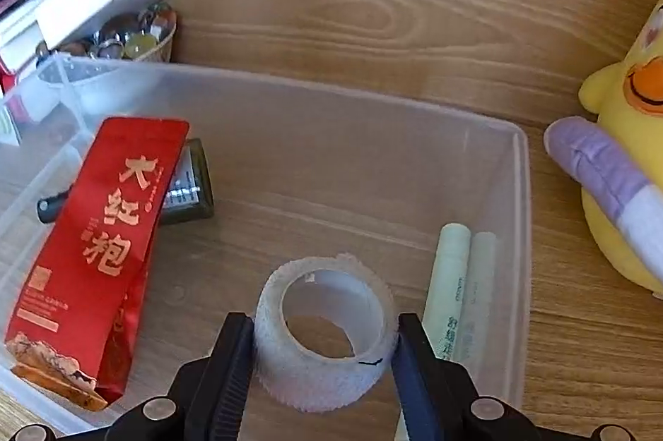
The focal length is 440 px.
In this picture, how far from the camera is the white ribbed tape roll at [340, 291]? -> ~12 centimeters
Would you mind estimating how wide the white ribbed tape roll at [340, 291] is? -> ~4 centimeters
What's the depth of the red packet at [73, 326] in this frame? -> ~15 centimeters
